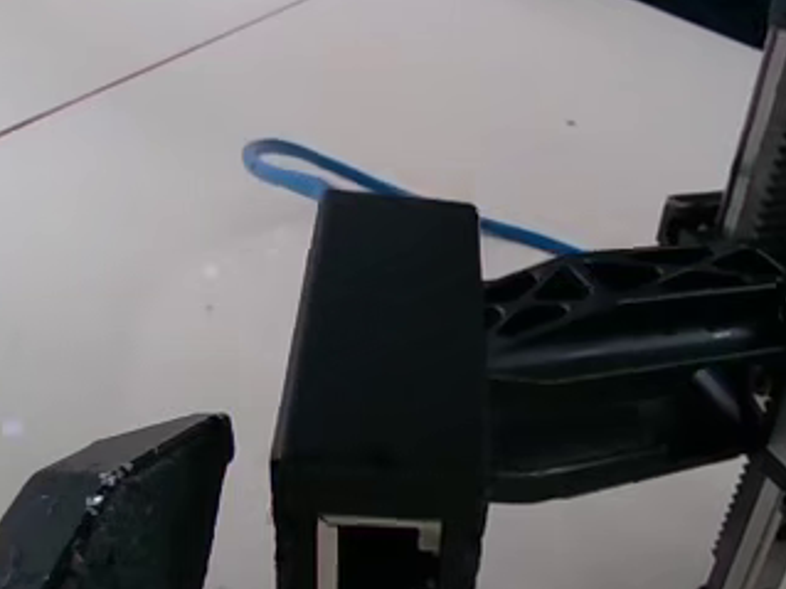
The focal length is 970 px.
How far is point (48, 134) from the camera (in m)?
0.31
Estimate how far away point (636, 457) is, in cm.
14.1
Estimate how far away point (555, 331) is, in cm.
12.6
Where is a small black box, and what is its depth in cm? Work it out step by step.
Position in the image: (380, 442)
Edges: (274, 490), (484, 490)
Span in pixels = 484 − 274 = 210 px
Physical span ≈ 2.0 cm
Depth = focal length × physical span ÷ span in pixels = 970 × 2.0 ÷ 210 = 9.2 cm
